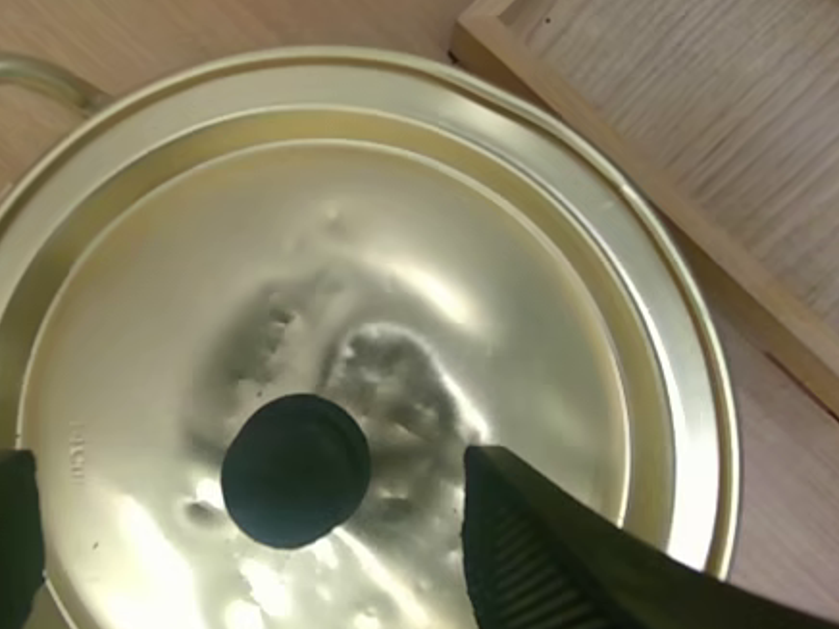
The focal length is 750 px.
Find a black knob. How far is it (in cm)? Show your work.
Pixel: (295, 470)
Endpoints: (244, 422), (344, 521)
Size in the image = √((344 - 244)² + (521 - 422)²) = 141 px
True size ≈ 2.5 cm
Distance = focal length · true size / size in the image = 750 · 2.5 / 141 = 13.3 cm
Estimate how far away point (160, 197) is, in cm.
16.9
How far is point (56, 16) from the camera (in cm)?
24.6
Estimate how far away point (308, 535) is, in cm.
13.0
